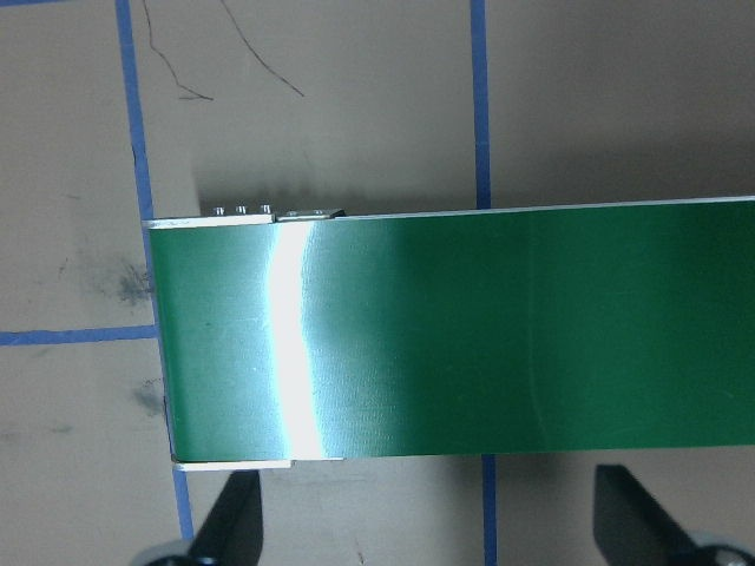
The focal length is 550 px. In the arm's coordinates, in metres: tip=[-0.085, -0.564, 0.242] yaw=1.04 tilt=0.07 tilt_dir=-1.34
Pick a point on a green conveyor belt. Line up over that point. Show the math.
Green conveyor belt: pixel (568, 329)
Spot straight below the gripper: (416, 333)
Error right in the image ≈ 0.093 m
Error up in the image ≈ 0.002 m
Image right, in the arm's axes = (cos(yaw), sin(yaw)) = (cos(1.04), sin(1.04)) = (0.506, 0.862)
Image up, in the arm's axes = (-sin(yaw), cos(yaw)) = (-0.862, 0.506)
Move = error right × image right + error up × image up = 0.093 × (0.506, 0.862) + 0.002 × (-0.862, 0.506) = (0.045, 0.081) m
Target = tip + move = (-0.085, -0.564) + (0.045, 0.081) = (-0.040, -0.483) m
Length of the move = √(0.045² + 0.081²) = 0.093 m
Lined up before moving (within 0.02 m)? 0.093 ≥ 0.02, so no
